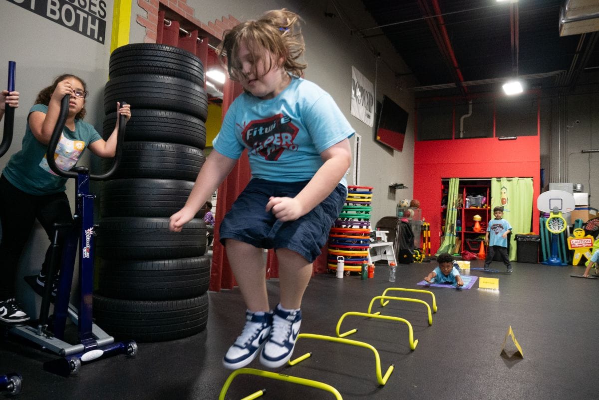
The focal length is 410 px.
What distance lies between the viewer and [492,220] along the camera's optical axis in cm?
760

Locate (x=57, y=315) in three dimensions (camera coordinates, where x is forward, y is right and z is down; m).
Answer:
(2.11, -1.26, 0.60)

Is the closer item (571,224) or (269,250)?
(269,250)

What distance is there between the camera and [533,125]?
10391mm

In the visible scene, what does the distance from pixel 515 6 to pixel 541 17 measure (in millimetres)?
1483

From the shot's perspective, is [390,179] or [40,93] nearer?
[40,93]

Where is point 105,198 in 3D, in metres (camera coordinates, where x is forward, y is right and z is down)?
(2.56, -1.23, -0.01)

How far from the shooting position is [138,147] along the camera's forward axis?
2.48 meters

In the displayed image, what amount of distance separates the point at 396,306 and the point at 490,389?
6.51 feet

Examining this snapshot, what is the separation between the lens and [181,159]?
254 cm

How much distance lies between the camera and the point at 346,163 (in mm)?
1185

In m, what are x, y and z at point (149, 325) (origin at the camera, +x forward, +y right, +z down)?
(2.37, -0.87, 0.73)

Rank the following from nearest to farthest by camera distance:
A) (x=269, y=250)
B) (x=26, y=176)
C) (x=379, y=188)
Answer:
(x=26, y=176)
(x=269, y=250)
(x=379, y=188)

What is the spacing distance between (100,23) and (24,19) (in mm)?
524

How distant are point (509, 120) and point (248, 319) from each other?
11188 mm

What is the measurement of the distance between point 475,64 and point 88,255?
985 cm

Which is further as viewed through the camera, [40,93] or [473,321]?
[473,321]

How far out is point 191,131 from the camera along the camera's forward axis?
2.62m

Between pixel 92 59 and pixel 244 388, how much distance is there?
2417 mm

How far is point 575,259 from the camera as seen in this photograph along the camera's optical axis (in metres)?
8.35

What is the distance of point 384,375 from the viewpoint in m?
2.02

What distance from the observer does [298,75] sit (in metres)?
1.32

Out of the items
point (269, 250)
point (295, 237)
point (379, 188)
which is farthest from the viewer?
point (379, 188)
